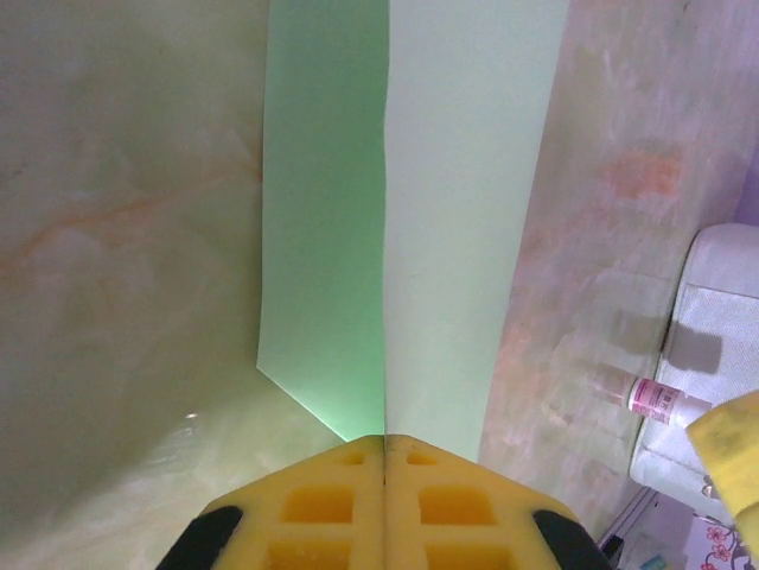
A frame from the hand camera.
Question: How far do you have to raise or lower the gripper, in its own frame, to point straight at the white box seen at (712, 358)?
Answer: Down: 0.165m.

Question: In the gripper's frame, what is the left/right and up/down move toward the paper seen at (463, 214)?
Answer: Right: 0.023m, up: 0.022m.

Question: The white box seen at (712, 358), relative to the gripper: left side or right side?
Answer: Right.

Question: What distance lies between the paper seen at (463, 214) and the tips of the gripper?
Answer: 0.073m.

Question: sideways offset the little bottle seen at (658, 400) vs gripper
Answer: Right: 0.208m.

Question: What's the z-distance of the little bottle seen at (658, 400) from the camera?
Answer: 0.352m.

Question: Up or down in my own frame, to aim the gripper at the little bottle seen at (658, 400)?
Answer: Down.

